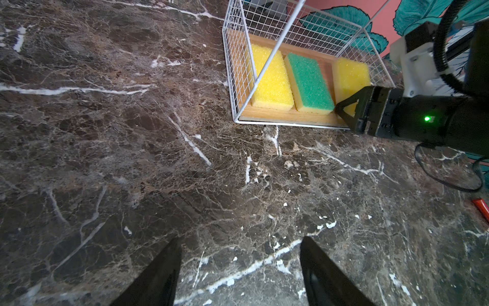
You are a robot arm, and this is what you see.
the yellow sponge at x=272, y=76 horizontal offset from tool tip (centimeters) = right by 6
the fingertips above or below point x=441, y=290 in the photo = above
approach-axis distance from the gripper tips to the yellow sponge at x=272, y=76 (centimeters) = 25
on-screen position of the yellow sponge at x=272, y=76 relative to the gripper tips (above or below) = above
